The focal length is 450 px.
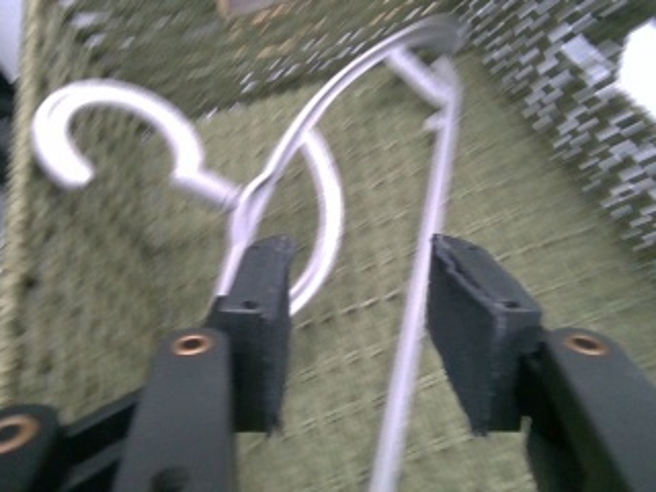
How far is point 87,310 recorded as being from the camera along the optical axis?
0.541 ft

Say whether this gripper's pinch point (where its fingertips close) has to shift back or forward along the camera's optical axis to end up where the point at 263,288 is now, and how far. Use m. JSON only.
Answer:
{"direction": "back", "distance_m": 0.031}

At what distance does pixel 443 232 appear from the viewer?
254mm

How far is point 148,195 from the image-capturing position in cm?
28.6

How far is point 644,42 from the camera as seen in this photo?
189mm

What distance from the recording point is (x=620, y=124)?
0.22m

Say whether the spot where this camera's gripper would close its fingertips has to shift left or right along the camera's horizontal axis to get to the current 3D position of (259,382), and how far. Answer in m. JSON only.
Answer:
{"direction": "left", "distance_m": 0.018}

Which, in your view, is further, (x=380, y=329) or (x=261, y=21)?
(x=261, y=21)

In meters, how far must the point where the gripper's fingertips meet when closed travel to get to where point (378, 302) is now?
0.13

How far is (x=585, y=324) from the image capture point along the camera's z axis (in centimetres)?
22.0

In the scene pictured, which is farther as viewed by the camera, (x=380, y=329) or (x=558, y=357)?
(x=380, y=329)

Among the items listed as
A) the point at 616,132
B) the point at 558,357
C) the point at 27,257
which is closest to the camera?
the point at 558,357

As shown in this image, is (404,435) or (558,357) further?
(404,435)

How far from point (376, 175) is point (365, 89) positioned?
3.08 inches

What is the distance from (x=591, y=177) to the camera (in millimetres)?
245

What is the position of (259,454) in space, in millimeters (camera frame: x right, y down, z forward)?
(-32, 97, 206)

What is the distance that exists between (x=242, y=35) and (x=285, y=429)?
23.8cm

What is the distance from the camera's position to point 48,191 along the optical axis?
0.528 ft

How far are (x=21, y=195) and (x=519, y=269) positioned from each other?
0.23 meters

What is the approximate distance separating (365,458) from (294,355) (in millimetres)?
59

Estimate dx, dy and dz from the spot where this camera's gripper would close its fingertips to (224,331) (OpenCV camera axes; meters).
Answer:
(-0.024, 0.007, -0.039)

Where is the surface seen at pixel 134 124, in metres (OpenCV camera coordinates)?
(-0.133, -0.084, 0.300)

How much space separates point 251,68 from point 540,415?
0.949 ft

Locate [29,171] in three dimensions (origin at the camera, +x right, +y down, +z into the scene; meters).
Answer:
(-0.104, -0.026, 0.151)

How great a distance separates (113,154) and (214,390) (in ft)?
0.76

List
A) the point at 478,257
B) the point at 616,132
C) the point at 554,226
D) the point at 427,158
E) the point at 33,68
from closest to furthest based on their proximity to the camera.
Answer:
the point at 478,257
the point at 33,68
the point at 616,132
the point at 554,226
the point at 427,158

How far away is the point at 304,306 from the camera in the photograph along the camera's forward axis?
0.24 meters
